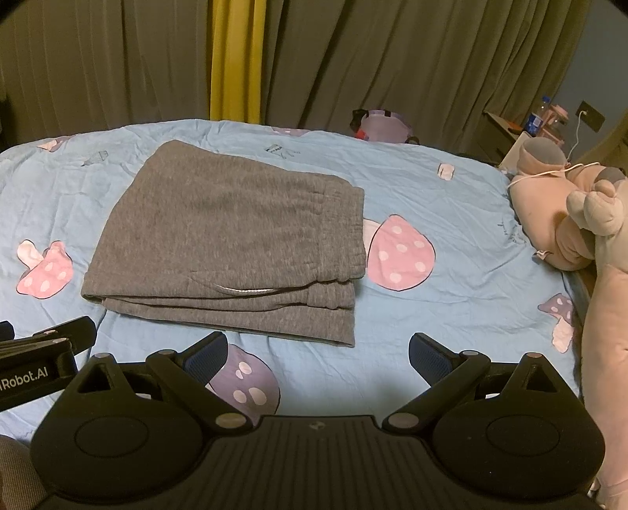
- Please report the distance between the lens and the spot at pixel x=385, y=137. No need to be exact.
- 1.10 meters.
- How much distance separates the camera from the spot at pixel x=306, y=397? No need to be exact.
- 0.26 meters.
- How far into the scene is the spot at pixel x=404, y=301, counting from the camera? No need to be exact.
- 0.36 meters.
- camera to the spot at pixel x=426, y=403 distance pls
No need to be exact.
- 0.06 meters.
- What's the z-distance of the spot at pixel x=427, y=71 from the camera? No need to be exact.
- 0.96 meters.
